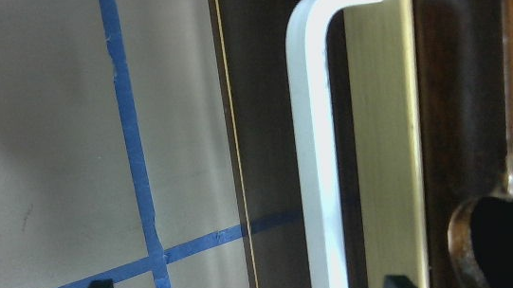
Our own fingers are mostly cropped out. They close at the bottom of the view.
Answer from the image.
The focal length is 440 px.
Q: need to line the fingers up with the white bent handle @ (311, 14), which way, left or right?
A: Easy: right.
